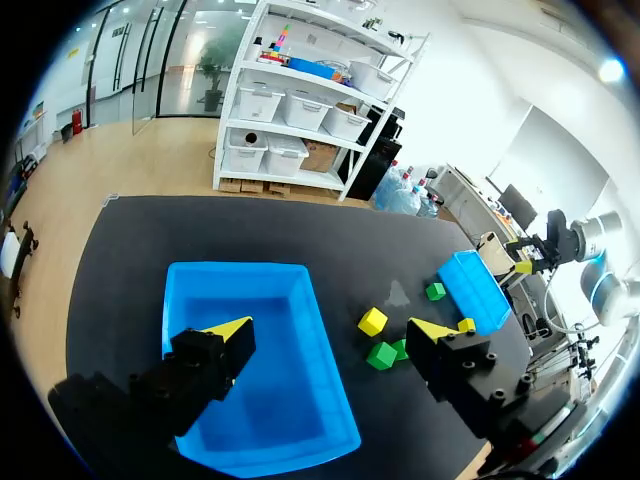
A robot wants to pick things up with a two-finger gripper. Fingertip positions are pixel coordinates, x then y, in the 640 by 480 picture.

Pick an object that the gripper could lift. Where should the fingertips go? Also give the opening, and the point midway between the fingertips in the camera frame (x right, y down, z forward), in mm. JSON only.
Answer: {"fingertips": [[420, 282], [445, 303]], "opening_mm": 85, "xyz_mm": [234, 112, 427]}

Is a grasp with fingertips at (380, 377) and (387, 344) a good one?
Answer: Yes

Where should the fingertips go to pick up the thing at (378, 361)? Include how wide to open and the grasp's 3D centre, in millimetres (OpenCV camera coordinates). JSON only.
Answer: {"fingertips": [[363, 351], [394, 362]], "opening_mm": 59, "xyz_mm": [75, 171, 280]}

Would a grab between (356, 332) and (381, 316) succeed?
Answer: Yes

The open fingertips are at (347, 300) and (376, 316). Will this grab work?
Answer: No

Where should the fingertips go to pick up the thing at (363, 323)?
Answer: [[356, 314], [381, 333]]

